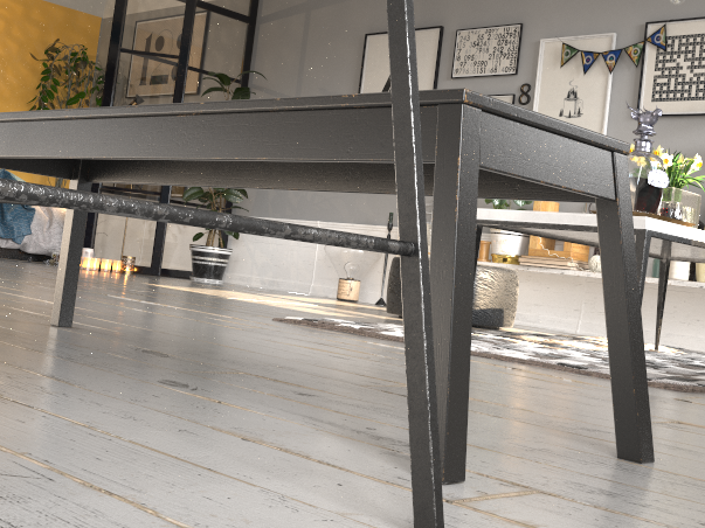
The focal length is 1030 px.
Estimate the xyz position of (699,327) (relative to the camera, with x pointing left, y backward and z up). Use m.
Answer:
(-2.03, -5.99, -0.37)

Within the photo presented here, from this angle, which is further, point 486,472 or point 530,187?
point 530,187

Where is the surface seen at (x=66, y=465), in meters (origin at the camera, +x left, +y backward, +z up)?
(0.28, -1.04, -0.20)

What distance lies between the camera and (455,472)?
1.16 metres

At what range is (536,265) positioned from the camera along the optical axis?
21.2 feet

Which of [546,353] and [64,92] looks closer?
[546,353]

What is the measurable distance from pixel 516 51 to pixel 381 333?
13.0 ft

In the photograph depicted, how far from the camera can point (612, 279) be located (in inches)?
58.2

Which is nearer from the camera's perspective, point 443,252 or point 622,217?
point 443,252

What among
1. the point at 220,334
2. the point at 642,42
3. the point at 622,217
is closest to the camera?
the point at 622,217

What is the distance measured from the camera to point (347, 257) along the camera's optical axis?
755 centimetres

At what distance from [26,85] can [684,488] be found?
10.3 meters

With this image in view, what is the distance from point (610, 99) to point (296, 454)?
18.8 ft

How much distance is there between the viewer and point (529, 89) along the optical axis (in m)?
7.00

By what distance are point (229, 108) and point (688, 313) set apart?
5012mm

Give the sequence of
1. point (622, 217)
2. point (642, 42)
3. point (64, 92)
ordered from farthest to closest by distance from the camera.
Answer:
point (64, 92), point (642, 42), point (622, 217)

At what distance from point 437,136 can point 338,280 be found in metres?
6.95

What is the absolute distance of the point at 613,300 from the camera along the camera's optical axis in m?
1.48

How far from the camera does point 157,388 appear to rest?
1689 millimetres

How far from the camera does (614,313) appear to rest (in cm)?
148

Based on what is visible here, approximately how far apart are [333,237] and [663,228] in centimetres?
270

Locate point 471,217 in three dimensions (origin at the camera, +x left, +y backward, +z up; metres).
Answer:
(-0.14, -1.22, 0.06)

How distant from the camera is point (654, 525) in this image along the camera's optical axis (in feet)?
3.50
